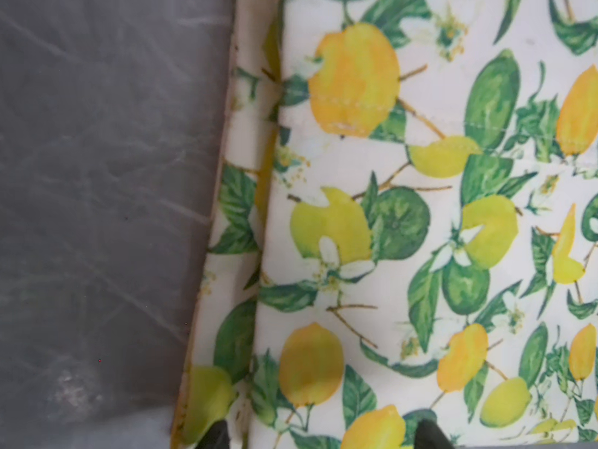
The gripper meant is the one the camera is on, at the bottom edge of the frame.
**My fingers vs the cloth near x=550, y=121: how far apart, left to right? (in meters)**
Maybe 0.073 m right.

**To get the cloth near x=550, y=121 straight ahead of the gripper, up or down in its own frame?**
Shift up.

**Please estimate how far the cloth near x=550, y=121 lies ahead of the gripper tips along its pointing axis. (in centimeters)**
Something like 5.5 cm.

